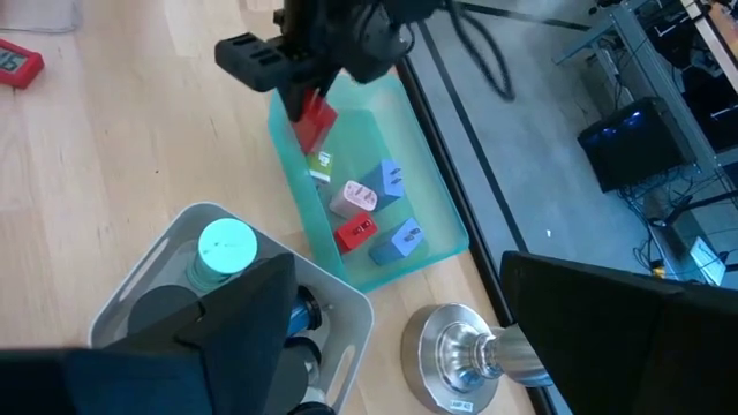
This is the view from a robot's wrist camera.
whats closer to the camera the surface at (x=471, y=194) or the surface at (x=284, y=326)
The surface at (x=284, y=326).
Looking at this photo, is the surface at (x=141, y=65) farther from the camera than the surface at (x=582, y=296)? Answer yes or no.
Yes.
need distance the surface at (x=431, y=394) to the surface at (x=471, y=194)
~1582 millimeters.
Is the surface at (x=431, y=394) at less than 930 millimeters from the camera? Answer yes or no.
Yes.
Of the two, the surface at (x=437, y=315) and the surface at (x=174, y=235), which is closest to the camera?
The surface at (x=174, y=235).
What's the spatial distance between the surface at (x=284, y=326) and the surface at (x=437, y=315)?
~378 millimeters.
